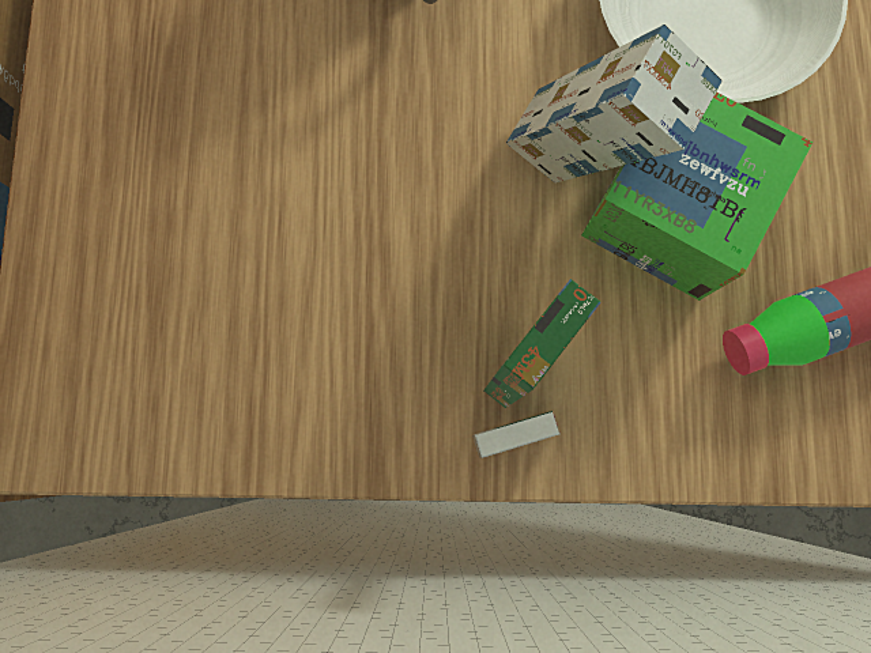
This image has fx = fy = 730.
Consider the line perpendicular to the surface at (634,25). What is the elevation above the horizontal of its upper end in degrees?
59
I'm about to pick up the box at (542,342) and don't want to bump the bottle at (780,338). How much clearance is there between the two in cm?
10.6
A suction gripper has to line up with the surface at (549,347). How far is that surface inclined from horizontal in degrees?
0
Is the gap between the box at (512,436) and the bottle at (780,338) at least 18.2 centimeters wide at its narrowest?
No.
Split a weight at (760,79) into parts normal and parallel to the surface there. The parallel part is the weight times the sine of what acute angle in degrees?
41
